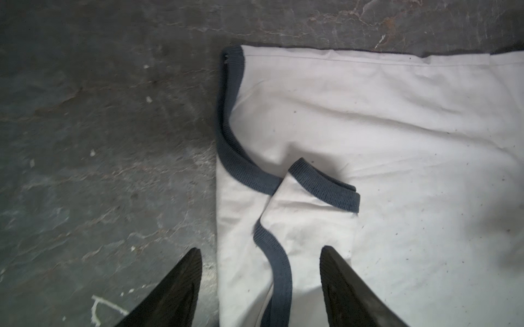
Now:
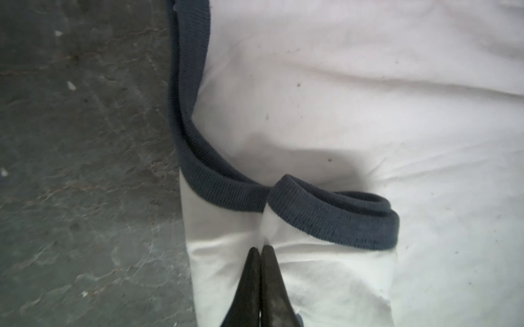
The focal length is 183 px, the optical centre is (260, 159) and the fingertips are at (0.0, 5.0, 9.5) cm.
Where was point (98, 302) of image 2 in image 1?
[141, 255]
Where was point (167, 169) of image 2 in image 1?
[204, 159]
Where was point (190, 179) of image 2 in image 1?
[225, 162]
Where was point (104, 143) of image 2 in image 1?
[164, 138]
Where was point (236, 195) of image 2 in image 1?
[256, 176]
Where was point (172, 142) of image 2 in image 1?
[211, 140]
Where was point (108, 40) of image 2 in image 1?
[177, 73]
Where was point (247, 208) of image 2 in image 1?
[261, 187]
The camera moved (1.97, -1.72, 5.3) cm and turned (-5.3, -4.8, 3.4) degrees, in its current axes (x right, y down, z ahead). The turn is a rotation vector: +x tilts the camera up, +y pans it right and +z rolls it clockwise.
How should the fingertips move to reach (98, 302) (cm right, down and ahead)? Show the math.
Same point in image 1: (141, 255)
Lens distortion: small
With the camera's turn undone = (141, 255) rotated by (5.3, 4.8, -3.4) degrees = (171, 236)
Parallax in x = 171 - 98 = 73 px
Pixels from centre = 171 - 260 = -89 px
Depth = (focal length * move right - pixels from centre * move ahead) / parallax = (183 * 1.97 - (-89) * 5.3) / 73 = (360.51 - (-471.7)) / 73 = 832.21 / 73 = 11.4 cm
Right of the camera ~ -10.1 cm
Down from the camera ~ 8.4 cm
From the fingertips = (right, down, depth) - fingertips = (-10.1, 8.4, 11.4) - (0.0, 5.0, 9.5) = (-10.1, 3.4, 1.9) cm
If I closed now, would that point be between the fingertips? no
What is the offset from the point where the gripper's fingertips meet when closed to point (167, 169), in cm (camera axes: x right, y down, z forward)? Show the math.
Same point in image 1: (204, 159)
Lens distortion: small
With the camera's turn undone = (204, 159) rotated by (5.3, 4.8, -3.4) degrees = (220, 145)
Parallax in x = 220 - 167 = 53 px
Pixels from centre = 220 - 260 = -40 px
Depth = (focal length * move right - pixels from centre * move ahead) / parallax = (183 * 1.97 - (-40) * 5.3) / 53 = (360.51 - (-212)) / 53 = 572.51 / 53 = 10.8 cm
Right of the camera = (x - centre x) * depth / focal length = (167 - 260) * 10.8 / 183 = -5.5 cm
Down from the camera = (y - centre y) * depth / focal length = (169 - 159) * 10.8 / 183 = 0.6 cm
From the fingertips = (right, down, depth) - fingertips = (-5.5, 0.6, 10.8) - (0.0, 5.0, 9.5) = (-5.5, -4.4, 1.3) cm
If I closed now, would that point be between the fingertips? no
